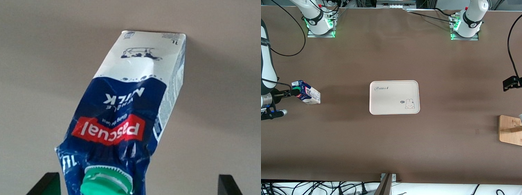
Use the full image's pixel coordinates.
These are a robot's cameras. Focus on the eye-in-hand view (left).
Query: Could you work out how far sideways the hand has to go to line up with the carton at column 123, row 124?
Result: Best guess: 0.013 metres left.
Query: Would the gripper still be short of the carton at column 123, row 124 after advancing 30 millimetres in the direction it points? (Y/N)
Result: N
